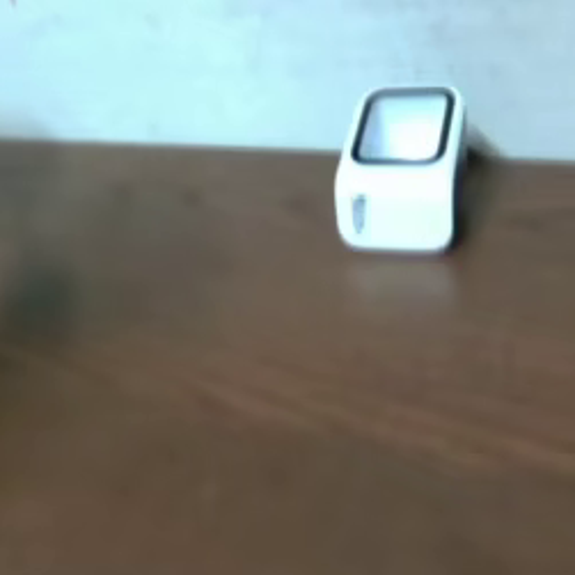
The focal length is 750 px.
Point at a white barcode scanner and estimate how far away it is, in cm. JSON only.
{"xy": [399, 166], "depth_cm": 53.2}
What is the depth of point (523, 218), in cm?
57.1
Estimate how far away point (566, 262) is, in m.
0.518
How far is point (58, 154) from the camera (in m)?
0.831
